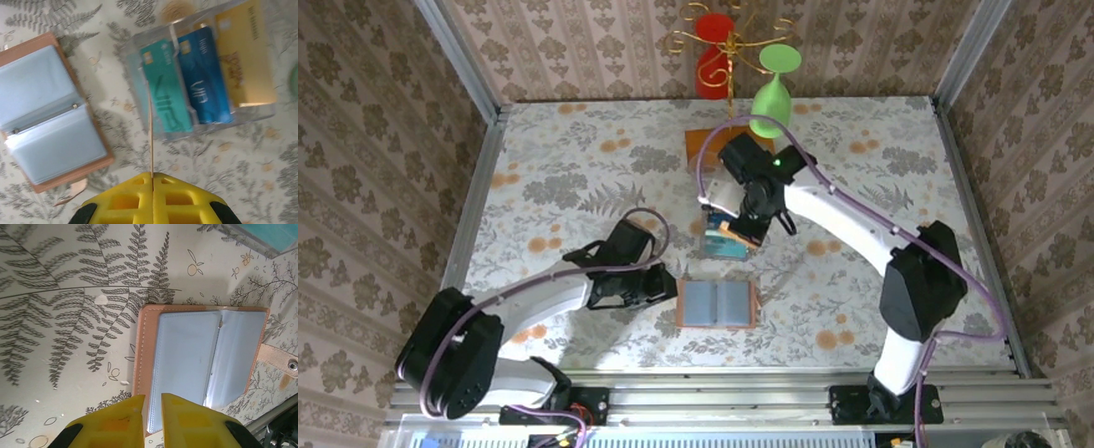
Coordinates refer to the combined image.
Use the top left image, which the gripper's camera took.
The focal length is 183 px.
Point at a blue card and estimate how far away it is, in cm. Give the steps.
Position in the image: (202, 77)
Opposite edges: (192, 31), (214, 123)
Size in the image = √((214 − 192)² + (123 − 31)²) = 95 px
Real size ≈ 8.6 cm
Depth = focal length × real size ÷ size in the image = 183 × 8.6 ÷ 95 = 16.6 cm
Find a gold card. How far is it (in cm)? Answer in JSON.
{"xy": [242, 56], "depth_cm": 15.5}
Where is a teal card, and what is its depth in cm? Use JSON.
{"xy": [165, 91], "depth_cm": 17.7}
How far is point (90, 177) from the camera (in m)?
0.225
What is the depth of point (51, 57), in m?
0.186
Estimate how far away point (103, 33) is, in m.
0.195
